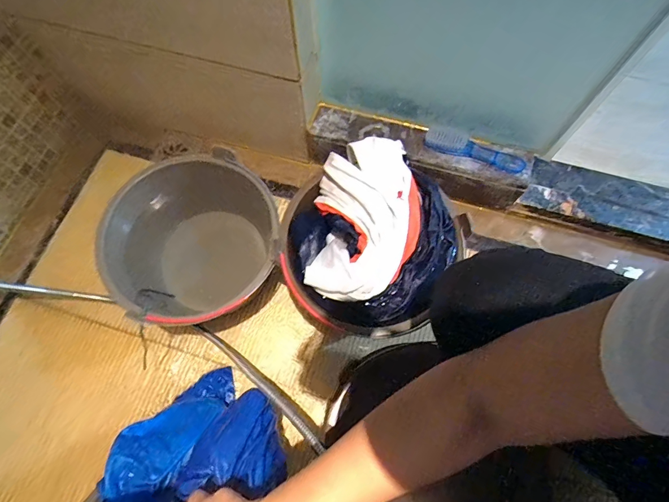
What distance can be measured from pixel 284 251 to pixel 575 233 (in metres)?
0.585

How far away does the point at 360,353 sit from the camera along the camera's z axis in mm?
696

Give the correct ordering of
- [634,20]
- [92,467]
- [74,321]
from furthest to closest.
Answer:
[74,321]
[92,467]
[634,20]

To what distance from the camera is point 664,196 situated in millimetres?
749

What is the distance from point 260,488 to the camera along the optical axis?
419mm

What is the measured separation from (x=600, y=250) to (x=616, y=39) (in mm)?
390

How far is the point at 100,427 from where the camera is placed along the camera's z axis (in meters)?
0.666

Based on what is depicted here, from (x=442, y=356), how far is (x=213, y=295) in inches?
16.41

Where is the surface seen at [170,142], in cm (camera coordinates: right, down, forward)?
(-37.5, -24.8, 88.1)

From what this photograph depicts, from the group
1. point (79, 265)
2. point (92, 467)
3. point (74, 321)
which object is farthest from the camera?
point (79, 265)

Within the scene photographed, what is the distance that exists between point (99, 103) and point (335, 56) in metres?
0.517

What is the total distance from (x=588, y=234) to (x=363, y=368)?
1.801 feet

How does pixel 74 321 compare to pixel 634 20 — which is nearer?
pixel 634 20

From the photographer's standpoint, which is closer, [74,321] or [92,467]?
[92,467]

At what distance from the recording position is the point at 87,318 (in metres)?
0.735

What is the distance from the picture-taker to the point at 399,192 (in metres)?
0.539

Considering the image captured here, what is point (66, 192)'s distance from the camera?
34.56 inches

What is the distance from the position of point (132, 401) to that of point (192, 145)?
1.789 ft

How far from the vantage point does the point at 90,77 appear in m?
0.761

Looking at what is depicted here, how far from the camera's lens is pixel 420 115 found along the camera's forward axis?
72.2cm

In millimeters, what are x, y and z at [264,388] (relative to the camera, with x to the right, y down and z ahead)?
(-98, 193, 538)

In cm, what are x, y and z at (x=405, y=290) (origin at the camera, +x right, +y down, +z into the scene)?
(10.0, 5.6, 54.4)

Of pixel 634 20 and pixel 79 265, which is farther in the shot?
pixel 79 265
